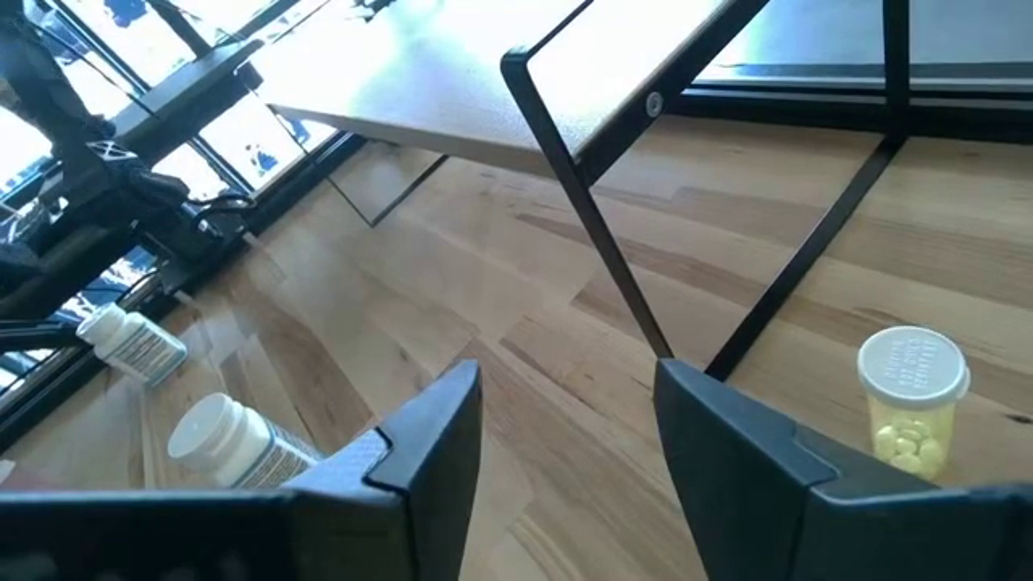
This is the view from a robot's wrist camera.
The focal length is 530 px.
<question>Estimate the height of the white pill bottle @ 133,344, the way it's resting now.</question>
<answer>approximately 8.7 centimeters</answer>
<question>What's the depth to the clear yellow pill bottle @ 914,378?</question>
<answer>approximately 15.7 centimeters</answer>
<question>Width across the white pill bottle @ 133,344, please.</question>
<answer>approximately 5.2 centimeters</answer>
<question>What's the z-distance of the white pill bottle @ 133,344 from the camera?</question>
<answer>approximately 49.7 centimeters</answer>
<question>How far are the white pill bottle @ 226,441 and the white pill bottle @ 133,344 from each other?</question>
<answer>approximately 31.1 centimeters</answer>
